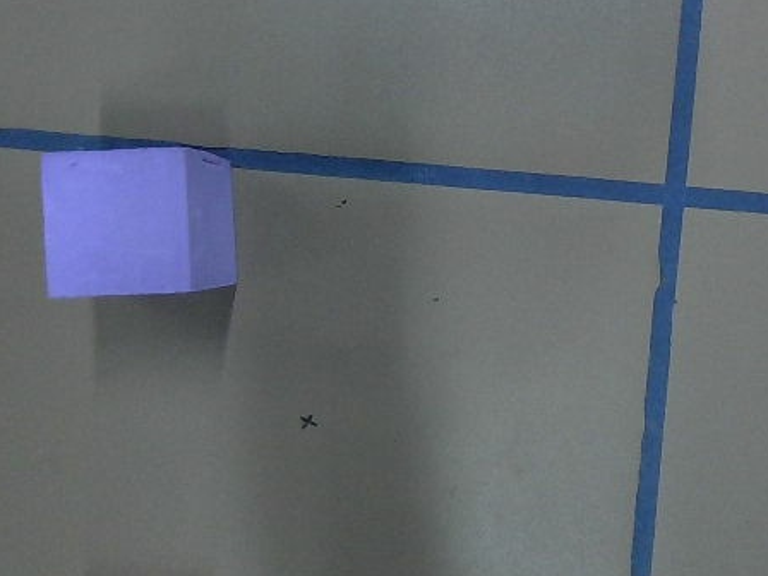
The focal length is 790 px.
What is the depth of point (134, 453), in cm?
38.6
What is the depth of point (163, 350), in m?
0.386
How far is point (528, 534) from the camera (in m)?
0.386
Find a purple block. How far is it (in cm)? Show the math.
Pixel: (139, 218)
Edges: (45, 225), (232, 217)
Size in the image = sqrt((232 - 45)**2 + (225 - 217)**2) = 187 px
Physical size ~ 7.8 cm
Depth = focal length * physical size / size in the image = 790 * 7.8 / 187 = 33.0 cm
